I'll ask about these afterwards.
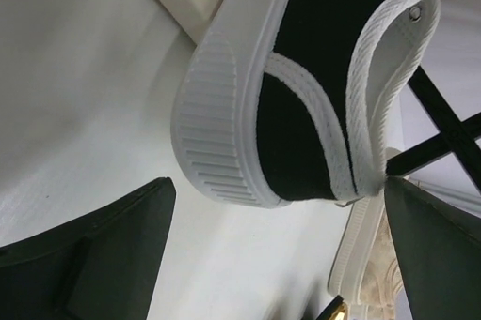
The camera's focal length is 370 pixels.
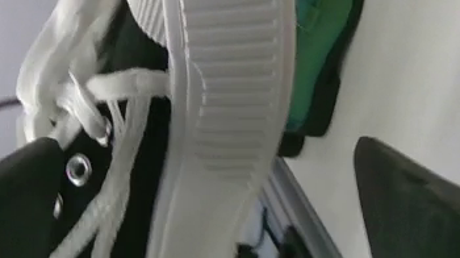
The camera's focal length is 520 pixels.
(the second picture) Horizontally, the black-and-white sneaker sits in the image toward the left.
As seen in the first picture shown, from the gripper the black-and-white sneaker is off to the right.
